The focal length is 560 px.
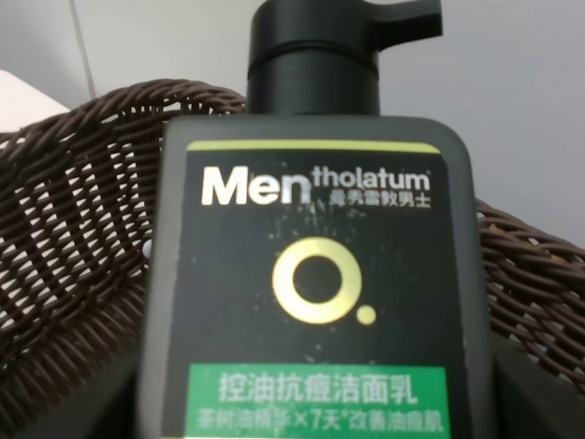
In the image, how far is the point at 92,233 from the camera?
0.310 meters

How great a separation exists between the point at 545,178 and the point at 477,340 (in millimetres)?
292

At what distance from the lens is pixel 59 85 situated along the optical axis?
0.575m

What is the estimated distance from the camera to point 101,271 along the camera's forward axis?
1.050ft

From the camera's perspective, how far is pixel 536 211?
1.223 ft

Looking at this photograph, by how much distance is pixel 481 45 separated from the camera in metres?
0.327

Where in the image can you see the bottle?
(313, 276)

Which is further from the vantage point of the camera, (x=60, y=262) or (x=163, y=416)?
(x=60, y=262)

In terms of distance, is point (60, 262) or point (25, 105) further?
point (25, 105)

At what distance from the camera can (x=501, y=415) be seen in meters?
0.101

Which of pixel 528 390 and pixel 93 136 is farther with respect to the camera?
pixel 93 136

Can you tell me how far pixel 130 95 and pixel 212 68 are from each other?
0.543 feet

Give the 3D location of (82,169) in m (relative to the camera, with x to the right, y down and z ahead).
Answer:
(-0.108, -0.026, 0.294)

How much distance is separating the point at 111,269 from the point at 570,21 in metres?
0.283

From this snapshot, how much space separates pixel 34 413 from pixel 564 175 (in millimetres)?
322

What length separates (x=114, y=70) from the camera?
1.694 feet

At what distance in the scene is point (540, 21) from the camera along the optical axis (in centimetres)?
30.6

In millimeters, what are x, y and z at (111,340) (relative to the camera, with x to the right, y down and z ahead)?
(-96, 64, 300)
